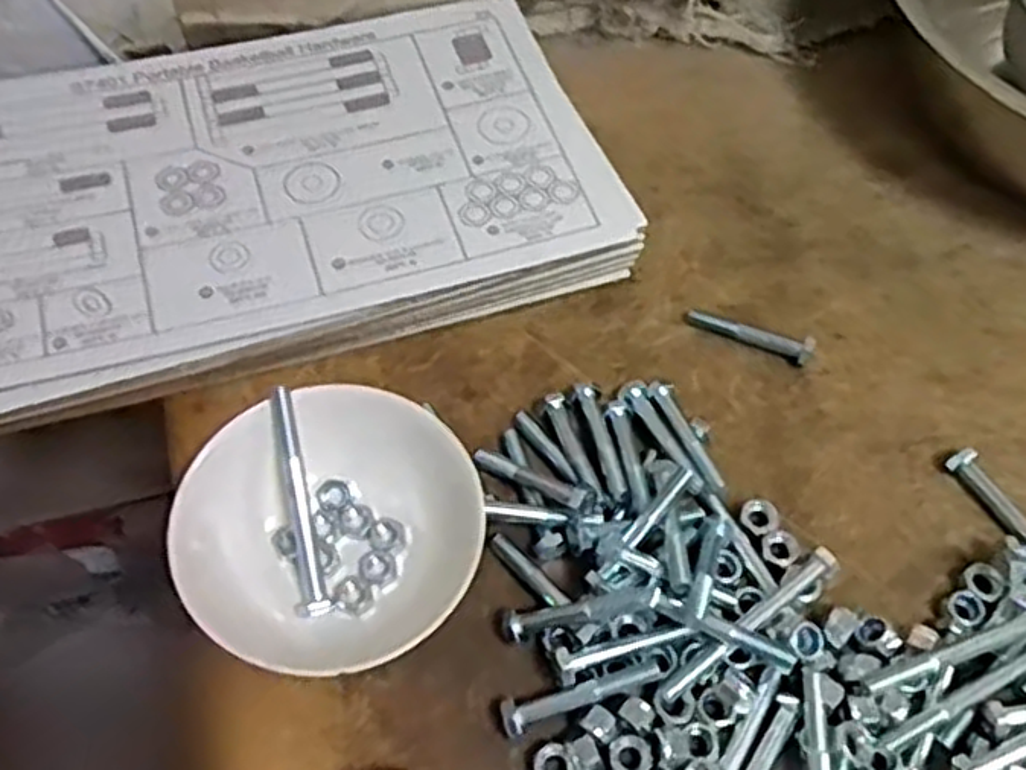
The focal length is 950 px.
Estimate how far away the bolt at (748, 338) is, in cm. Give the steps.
Edges: (684, 321), (813, 352)
True size ≈ 7.5 cm
Size in pixels = √((813 − 684)² + (352 − 321)²) = 133 px
Distance from the camera = focal length × true size ÷ size in pixels = 950 × 7.5 ÷ 133 = 53.6 cm
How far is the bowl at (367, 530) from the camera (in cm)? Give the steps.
Edges: (165, 536), (485, 536)
True size ≈ 14.6 cm
Size in pixels = 485 − 165 = 320 px
Distance from the camera = focal length × true size ÷ size in pixels = 950 × 14.6 ÷ 320 = 43.3 cm
